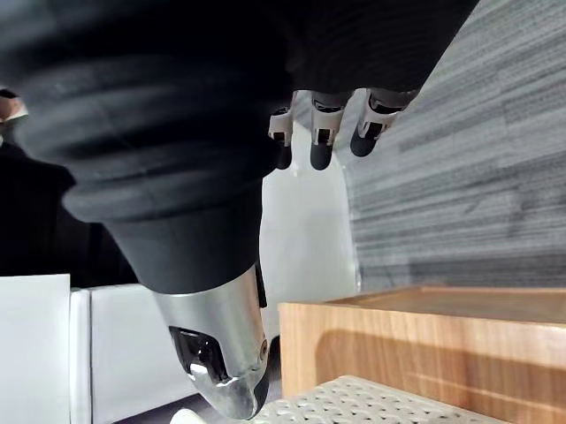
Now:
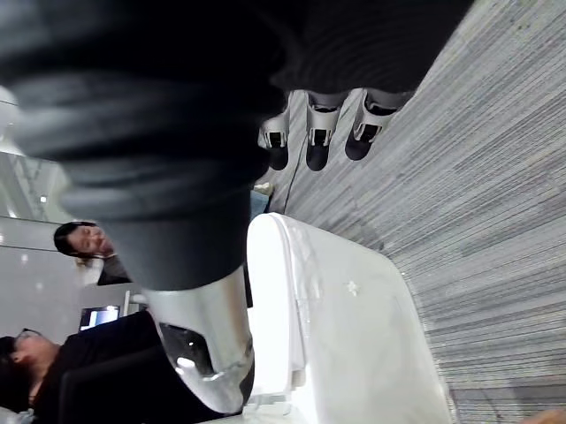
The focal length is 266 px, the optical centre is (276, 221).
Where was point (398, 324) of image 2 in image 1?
[327, 215]
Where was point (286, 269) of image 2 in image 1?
hidden
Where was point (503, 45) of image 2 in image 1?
out of view
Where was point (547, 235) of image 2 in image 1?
[472, 142]
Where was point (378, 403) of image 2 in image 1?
[299, 271]
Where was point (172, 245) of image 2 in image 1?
on the gripper
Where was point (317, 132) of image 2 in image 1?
on the gripper
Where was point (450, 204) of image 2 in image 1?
hidden
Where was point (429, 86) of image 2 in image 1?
out of view
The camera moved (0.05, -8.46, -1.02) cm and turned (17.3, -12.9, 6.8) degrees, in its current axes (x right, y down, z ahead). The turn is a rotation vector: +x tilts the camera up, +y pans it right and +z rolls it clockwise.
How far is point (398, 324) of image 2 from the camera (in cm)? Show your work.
Match in image 1: (327, 215)
Lens distortion: small
With the camera's turn undone = (327, 215) rotated by (-17.3, 12.9, -6.8) degrees = (401, 289)
Parallax in y = 289 − 324 = -35 px
Pixels from centre = 289 − 221 = 68 px
Depth = (focal length × move down − pixels from centre × move ahead) ÷ parallax = (266 × (-8.46) − 68 × (-1.02)) ÷ (-35) = (-2250.36 − (-69.36)) ÷ (-35) = -2181 ÷ (-35) = 62.3 cm
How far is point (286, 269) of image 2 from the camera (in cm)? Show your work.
Match in image 1: hidden, so can't triangulate
Depth by eye ≈ 53.7 cm
